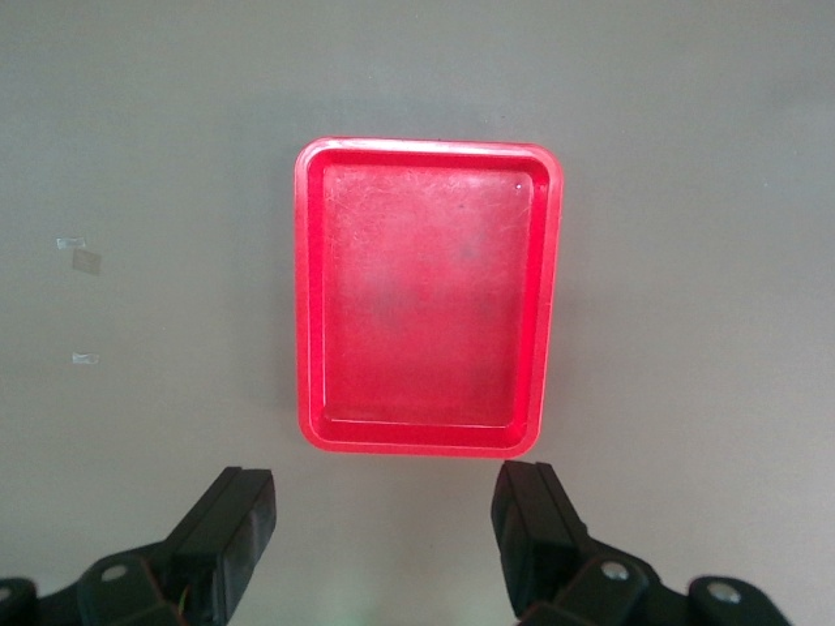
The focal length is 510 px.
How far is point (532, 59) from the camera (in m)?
0.50
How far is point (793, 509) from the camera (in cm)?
60.1
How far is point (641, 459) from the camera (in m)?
0.59
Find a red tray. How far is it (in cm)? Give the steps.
Location: (427, 238)
Opposite edges: (418, 454), (429, 141)
Apparent span = √((429 − 418)² + (454 − 141)²) = 313 px
Real span ≈ 33.3 cm
Depth = focal length × real span ÷ apparent span = 510 × 33.3 ÷ 313 = 54.3 cm
